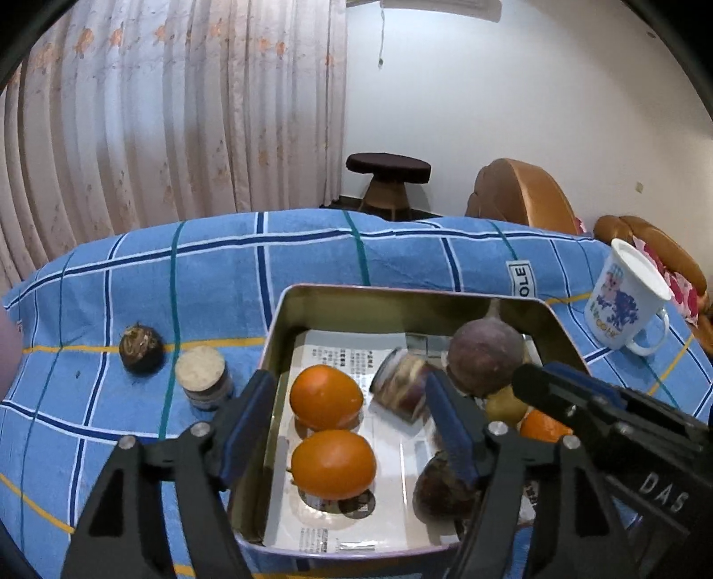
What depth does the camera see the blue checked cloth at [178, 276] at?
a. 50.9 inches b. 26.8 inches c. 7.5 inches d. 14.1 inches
c
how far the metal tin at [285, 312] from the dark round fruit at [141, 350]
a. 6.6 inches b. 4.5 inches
b
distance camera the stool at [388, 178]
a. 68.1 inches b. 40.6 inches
a
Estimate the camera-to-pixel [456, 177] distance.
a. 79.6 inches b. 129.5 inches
a
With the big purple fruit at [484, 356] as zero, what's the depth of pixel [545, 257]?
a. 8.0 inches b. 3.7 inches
b
